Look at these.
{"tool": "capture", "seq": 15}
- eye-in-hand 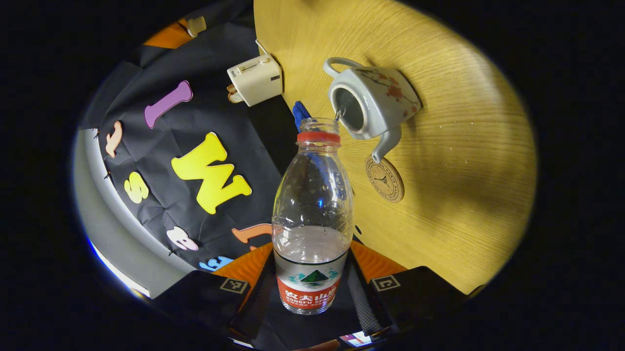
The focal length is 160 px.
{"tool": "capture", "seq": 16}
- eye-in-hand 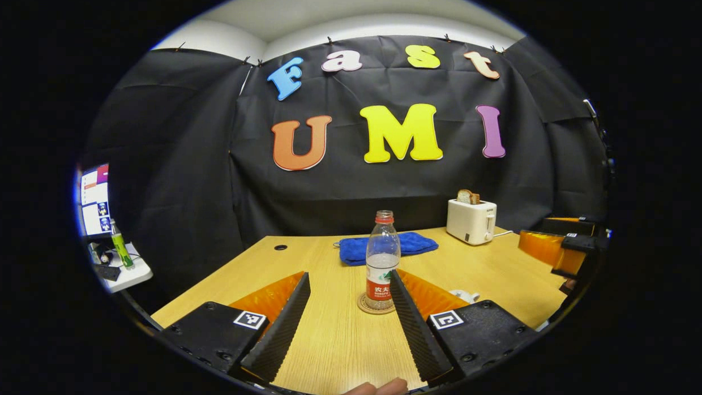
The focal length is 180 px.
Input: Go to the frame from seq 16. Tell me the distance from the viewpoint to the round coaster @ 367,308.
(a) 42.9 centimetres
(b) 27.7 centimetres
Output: b
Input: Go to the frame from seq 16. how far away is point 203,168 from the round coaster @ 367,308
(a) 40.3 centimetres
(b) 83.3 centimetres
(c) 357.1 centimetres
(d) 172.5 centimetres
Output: b
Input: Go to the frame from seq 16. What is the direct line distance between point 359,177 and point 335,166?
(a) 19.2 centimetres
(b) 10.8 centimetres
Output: b
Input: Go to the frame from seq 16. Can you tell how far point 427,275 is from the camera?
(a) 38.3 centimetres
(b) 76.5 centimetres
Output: a
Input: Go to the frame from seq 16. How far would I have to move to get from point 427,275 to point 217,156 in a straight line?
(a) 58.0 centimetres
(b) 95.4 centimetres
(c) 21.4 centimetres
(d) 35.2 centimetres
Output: b
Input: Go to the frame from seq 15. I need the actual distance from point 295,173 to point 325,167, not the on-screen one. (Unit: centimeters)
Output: 1.9 centimetres.
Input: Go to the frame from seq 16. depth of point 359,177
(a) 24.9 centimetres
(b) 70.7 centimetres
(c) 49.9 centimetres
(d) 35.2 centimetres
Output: b
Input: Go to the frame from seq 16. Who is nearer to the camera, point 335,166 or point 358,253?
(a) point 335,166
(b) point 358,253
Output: b
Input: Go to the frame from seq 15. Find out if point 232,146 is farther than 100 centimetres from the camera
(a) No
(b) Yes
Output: a
